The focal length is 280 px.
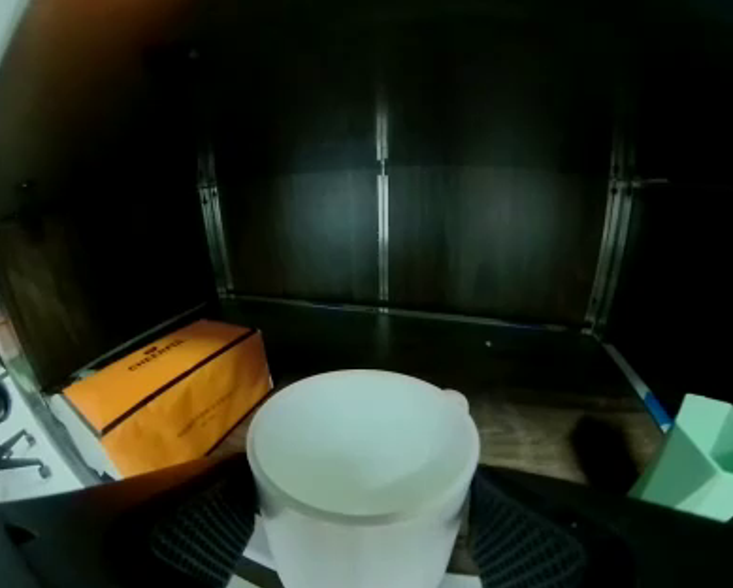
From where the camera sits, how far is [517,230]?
399mm

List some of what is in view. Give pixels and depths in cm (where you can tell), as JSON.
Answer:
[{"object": "white cup", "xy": [364, 492]}, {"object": "green folded holder", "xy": [707, 462]}, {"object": "orange box", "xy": [157, 391], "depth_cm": 15.9}]

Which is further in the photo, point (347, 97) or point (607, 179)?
point (347, 97)

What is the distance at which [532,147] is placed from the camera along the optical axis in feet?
1.18

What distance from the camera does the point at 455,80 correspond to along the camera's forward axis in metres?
0.36

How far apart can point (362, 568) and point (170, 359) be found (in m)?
0.20

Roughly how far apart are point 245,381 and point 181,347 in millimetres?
62

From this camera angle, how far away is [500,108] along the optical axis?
14.00 inches

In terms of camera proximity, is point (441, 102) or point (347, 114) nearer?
point (441, 102)

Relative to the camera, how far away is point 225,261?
1.902 ft

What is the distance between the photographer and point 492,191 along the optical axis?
39.5 centimetres

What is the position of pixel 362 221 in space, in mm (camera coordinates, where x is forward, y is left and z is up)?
(469, 6, 121)

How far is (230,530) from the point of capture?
0.06 meters

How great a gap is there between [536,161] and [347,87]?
0.31 m

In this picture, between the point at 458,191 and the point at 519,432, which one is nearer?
the point at 519,432

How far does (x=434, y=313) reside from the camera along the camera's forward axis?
1.536ft

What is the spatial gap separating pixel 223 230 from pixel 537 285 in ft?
1.98

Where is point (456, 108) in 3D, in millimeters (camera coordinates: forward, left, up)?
(374, -131, 276)
